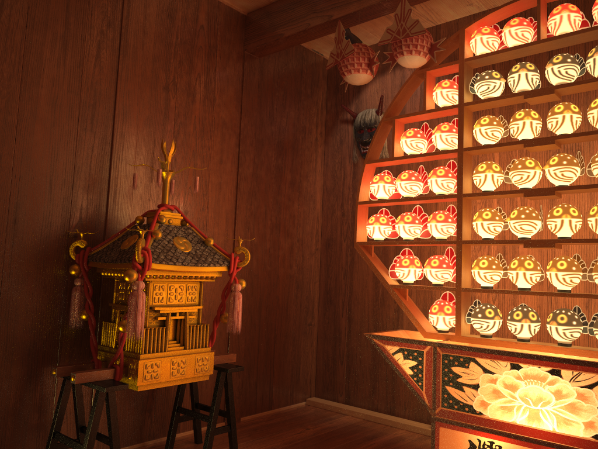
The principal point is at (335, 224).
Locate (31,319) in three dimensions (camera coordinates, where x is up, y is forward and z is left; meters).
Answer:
(-0.41, 2.25, 1.33)

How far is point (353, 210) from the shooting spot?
3.62 metres

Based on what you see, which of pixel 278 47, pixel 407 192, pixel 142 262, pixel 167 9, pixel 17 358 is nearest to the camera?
pixel 142 262

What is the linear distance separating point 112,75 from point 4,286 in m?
1.12

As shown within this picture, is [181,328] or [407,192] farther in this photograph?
[407,192]

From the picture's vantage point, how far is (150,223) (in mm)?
2396

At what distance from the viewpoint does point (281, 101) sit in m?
3.51

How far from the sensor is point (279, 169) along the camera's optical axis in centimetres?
347

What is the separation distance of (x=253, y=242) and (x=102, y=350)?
118 cm

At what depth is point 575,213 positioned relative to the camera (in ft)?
6.99

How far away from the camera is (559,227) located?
214 cm

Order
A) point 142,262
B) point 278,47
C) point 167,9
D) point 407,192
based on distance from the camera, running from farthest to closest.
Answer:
point 278,47, point 167,9, point 407,192, point 142,262

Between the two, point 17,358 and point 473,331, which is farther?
point 473,331

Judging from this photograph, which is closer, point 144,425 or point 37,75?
point 37,75

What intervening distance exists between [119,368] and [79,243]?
630 mm

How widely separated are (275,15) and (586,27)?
1729 mm

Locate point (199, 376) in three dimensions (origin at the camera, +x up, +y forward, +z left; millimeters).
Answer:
(-691, 2344, 616)

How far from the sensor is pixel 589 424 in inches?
74.5

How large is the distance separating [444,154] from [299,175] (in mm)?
1352

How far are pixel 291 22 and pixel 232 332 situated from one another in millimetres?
1805

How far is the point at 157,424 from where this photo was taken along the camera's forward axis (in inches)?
107

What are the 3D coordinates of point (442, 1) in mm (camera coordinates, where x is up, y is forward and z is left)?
(1318, 3055, -635)

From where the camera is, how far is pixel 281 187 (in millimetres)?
3485
